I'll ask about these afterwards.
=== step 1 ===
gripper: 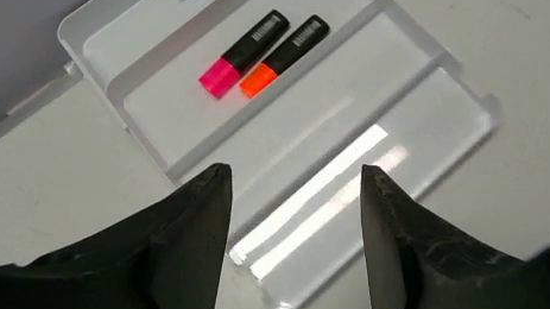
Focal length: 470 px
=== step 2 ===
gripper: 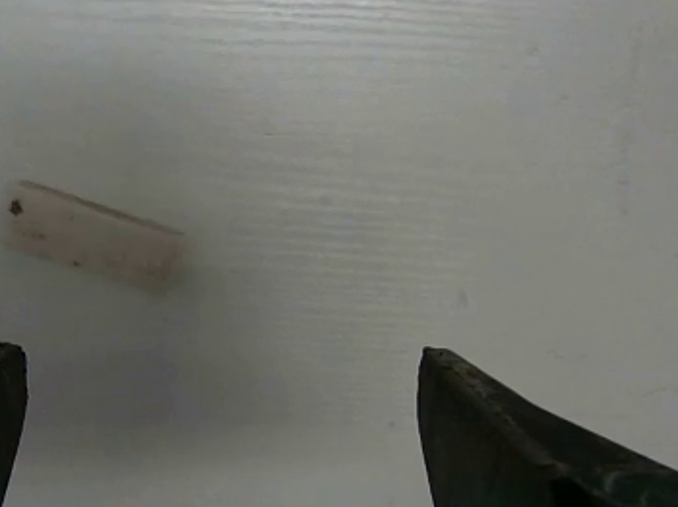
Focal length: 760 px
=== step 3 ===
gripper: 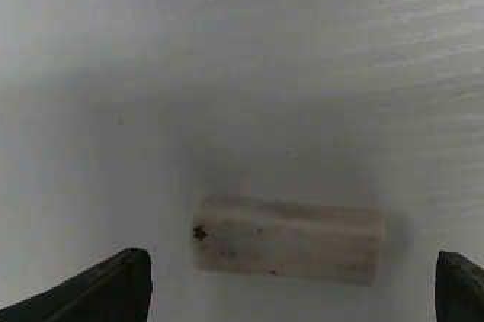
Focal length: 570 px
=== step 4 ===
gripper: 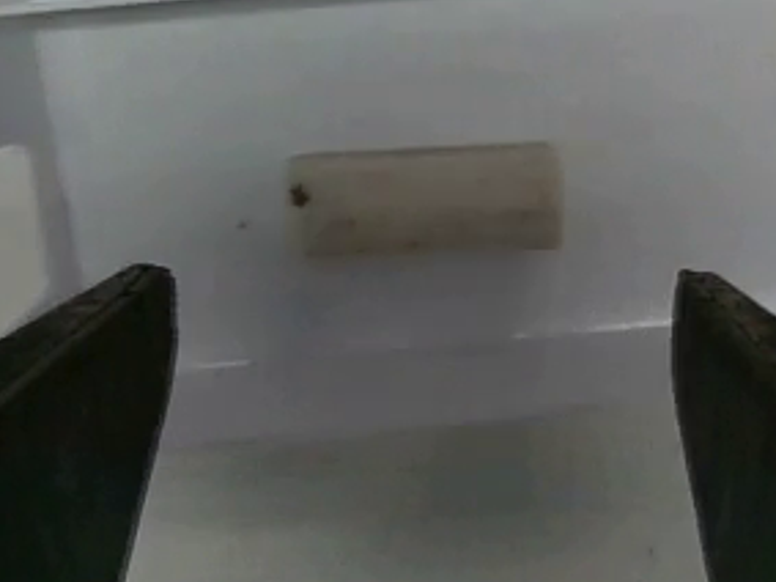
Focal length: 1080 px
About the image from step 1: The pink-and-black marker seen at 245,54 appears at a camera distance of four hundred fifty-two millimetres.
